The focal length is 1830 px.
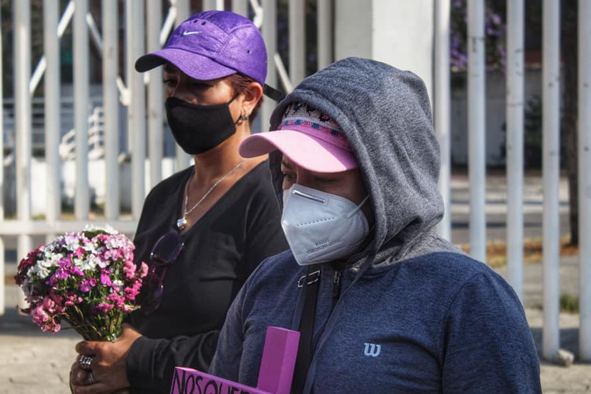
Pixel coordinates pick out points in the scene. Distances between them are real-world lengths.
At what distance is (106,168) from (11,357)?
142 cm

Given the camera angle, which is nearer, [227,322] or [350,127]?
[350,127]

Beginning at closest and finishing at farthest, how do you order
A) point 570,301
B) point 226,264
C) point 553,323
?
point 226,264
point 553,323
point 570,301

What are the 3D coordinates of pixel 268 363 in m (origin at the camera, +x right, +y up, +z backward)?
(-0.05, -0.34, -3.75)

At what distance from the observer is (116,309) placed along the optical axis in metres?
5.22

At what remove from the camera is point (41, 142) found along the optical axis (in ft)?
126

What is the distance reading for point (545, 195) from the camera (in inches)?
437

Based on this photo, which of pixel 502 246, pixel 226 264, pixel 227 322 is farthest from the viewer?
pixel 502 246

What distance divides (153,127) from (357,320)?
858cm

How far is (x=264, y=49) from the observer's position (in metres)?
5.96

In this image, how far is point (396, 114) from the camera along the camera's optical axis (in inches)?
146

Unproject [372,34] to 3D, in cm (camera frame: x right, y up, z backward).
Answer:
(45, 95, -1064)

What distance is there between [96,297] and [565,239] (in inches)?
842

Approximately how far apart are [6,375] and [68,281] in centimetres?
631

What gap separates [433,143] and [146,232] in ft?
7.08

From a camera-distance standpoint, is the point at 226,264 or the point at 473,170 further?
the point at 473,170

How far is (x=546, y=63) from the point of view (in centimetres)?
1104

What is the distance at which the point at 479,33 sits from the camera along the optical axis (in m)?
11.0

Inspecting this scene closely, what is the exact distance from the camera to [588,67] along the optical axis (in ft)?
35.5

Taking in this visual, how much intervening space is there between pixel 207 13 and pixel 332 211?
221 centimetres

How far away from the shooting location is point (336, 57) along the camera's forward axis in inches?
442

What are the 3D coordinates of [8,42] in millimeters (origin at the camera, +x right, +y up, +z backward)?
(-6143, 3301, -39144)
